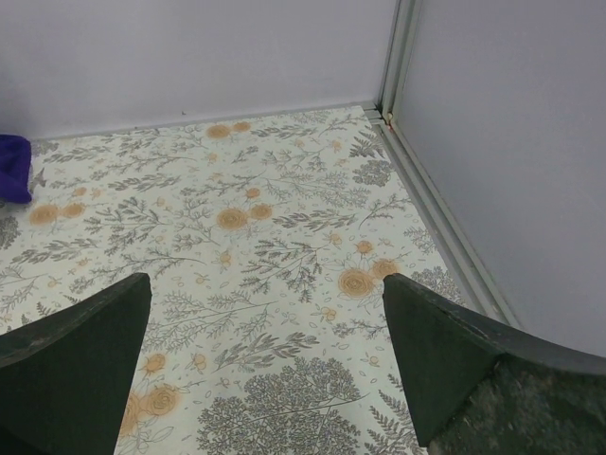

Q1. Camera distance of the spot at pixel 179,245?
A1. Approx. 19.9 in

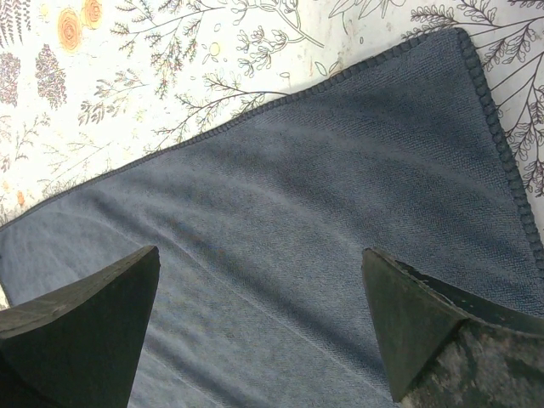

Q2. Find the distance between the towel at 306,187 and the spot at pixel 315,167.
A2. Approx. 0.6 in

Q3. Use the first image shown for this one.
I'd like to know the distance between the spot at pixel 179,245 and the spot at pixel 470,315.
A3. Approx. 17.5 in

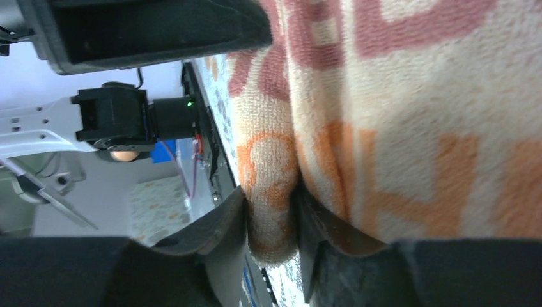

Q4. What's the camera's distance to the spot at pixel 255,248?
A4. Approx. 4.9 in

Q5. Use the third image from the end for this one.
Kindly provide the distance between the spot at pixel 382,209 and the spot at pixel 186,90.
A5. Approx. 14.8 in

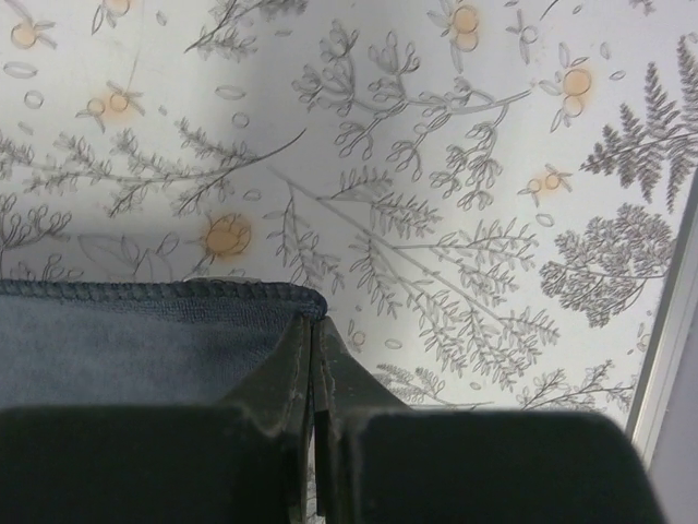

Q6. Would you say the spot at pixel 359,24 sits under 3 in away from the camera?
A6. No

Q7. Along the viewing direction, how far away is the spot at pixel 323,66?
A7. Approx. 7.6 in

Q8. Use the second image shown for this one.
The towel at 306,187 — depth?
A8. Approx. 9.3 in

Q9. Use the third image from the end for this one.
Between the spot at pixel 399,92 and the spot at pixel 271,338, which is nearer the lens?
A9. The spot at pixel 399,92

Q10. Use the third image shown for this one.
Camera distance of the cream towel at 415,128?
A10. Approx. 3.5 in

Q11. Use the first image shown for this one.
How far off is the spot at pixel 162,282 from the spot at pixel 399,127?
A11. Approx. 18.9 in

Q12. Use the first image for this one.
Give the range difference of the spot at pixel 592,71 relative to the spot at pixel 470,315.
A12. Approx. 10.1 in

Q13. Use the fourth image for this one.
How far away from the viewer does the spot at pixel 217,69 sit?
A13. Approx. 7.3 in

